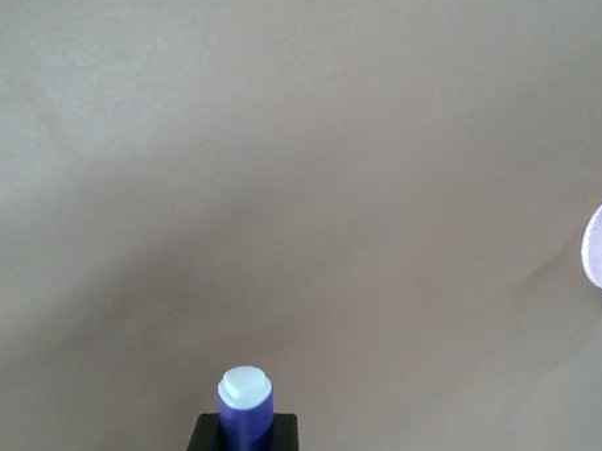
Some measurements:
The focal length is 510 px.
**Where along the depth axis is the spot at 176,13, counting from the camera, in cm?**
28.7 centimeters.

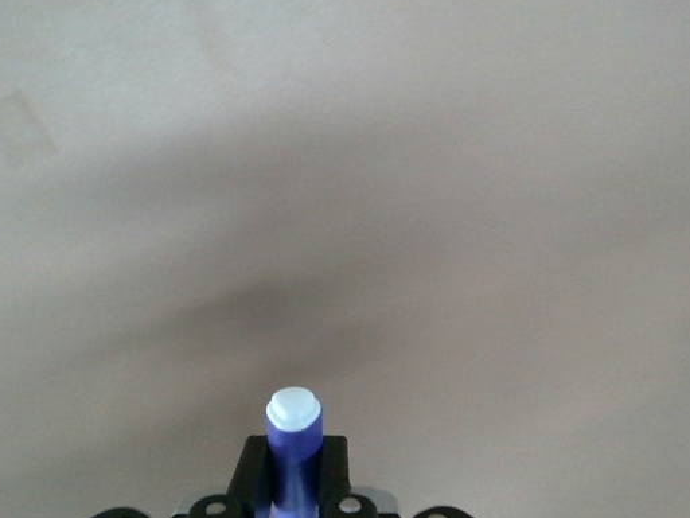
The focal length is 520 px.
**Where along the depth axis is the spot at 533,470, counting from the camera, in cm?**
35.4 centimeters.

